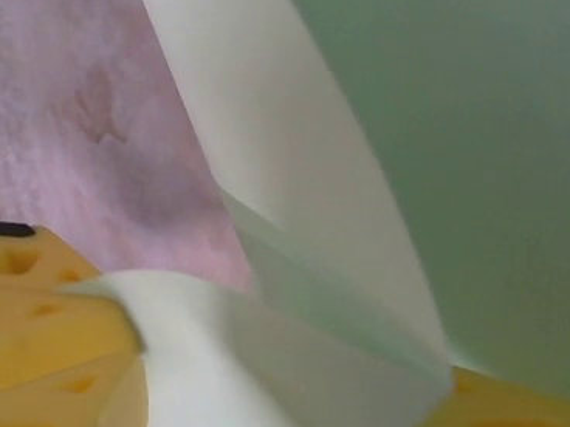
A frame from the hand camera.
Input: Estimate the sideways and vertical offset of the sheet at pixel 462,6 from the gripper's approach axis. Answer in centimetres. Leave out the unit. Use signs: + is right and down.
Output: 2.7, -5.4
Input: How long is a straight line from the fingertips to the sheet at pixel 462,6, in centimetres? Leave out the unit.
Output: 6.2
